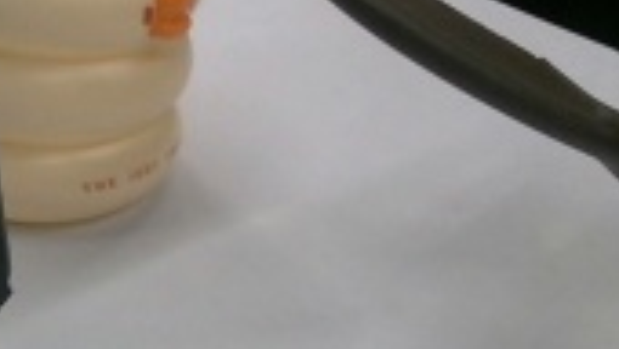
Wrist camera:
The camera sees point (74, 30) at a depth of 23.5 cm.
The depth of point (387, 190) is 34.5 cm.
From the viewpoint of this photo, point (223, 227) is 30.2 cm away.
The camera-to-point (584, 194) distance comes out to 37.5 cm.
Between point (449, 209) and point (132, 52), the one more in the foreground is point (132, 52).
